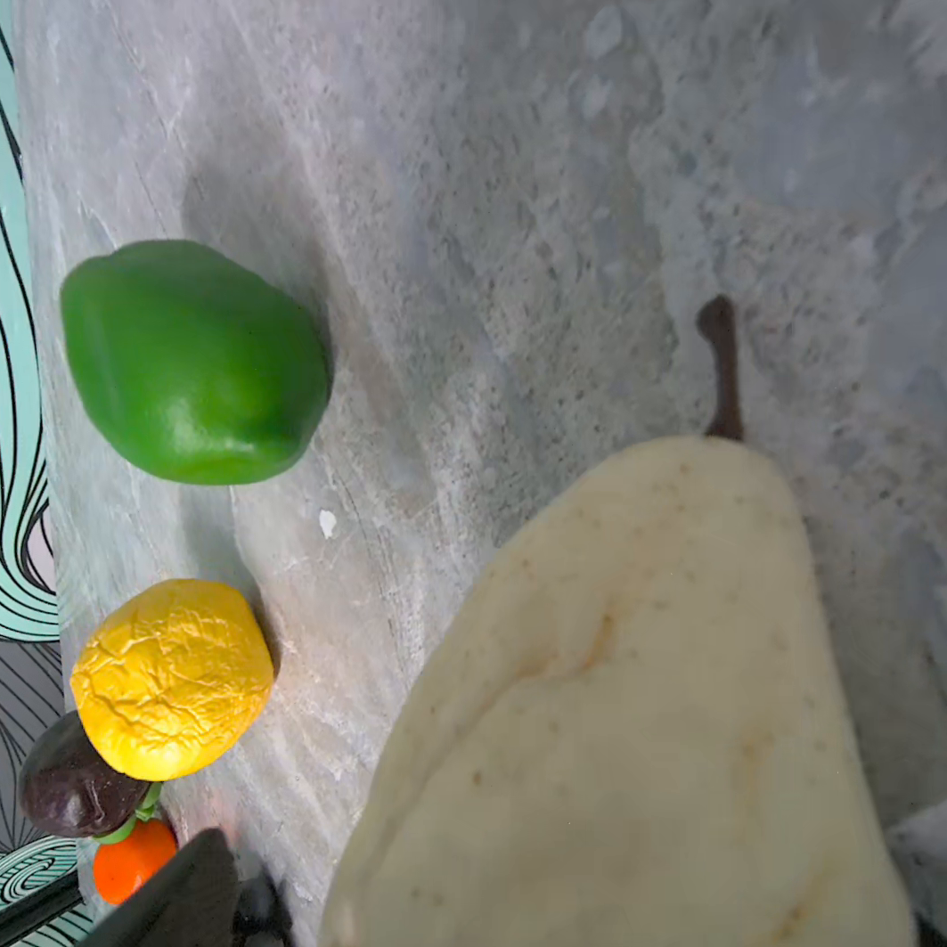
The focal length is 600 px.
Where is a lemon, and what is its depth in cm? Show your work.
Location: (174, 665)
Edges: (132, 598), (213, 760)
Apparent size = √((213 − 132)² + (760 − 598)²) = 181 px
True size ≈ 5.3 cm
Distance from the camera = focal length × true size / apparent size = 600 × 5.3 / 181 = 17.6 cm
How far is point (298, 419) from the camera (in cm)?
13.6
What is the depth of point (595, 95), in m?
0.090
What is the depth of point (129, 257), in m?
0.124
